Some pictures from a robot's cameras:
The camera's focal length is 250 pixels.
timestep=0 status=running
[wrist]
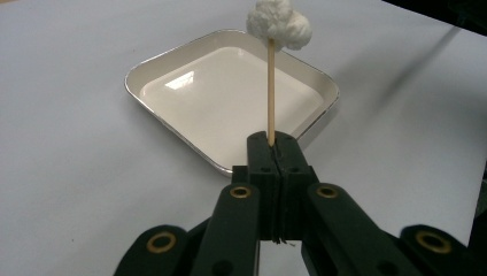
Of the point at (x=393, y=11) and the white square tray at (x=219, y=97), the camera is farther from the point at (x=393, y=11).
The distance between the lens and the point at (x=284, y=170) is 0.08 m.
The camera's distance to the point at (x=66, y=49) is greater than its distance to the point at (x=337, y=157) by 0.05 m.
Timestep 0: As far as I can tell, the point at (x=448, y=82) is 0.29 m from the camera.
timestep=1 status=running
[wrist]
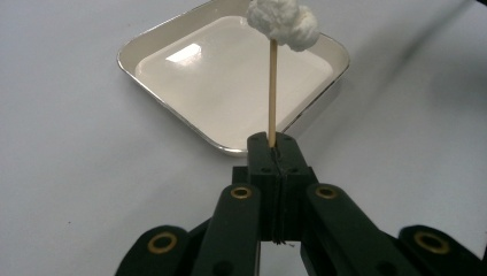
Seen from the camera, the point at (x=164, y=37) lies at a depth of 0.22 m.
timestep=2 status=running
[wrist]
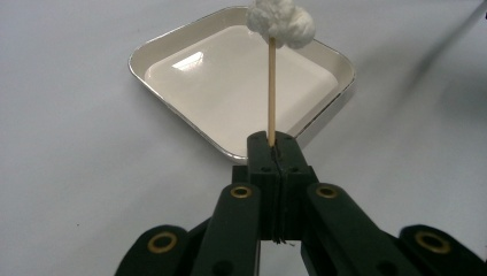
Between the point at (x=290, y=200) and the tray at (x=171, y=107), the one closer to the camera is the point at (x=290, y=200).
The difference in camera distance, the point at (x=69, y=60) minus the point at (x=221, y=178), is 0.06 m.
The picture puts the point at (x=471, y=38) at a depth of 0.30 m.
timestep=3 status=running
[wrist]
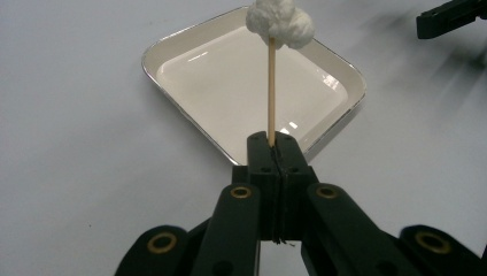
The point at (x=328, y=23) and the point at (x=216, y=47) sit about 0.15 m from each other.
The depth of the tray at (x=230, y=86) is 0.21 m.
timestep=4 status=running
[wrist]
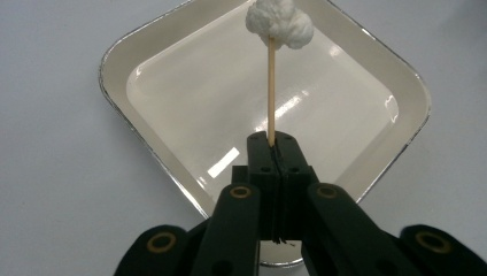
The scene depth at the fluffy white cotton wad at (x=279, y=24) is 0.10 m.
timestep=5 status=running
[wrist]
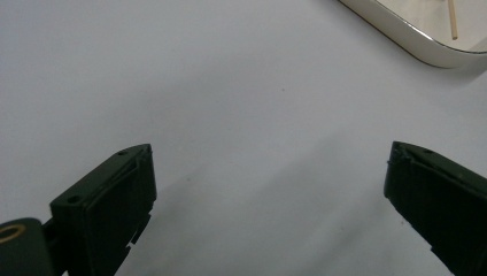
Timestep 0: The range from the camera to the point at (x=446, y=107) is 0.26 m.
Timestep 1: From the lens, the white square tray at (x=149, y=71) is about 0.21 m away.
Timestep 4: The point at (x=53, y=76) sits 0.15 m from the camera.
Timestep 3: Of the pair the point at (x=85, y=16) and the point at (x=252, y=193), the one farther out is the point at (x=85, y=16).
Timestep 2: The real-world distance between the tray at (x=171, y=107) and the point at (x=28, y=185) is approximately 0.10 m.
